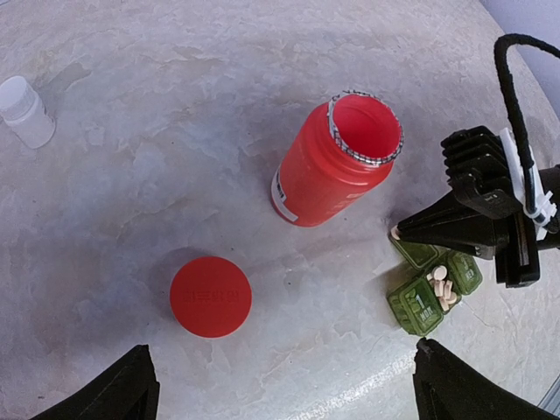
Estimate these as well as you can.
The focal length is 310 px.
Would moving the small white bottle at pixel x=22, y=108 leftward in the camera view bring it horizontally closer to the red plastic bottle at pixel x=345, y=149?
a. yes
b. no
b
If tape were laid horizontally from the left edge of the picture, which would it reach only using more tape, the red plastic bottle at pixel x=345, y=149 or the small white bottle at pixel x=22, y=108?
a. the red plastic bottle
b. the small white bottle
a
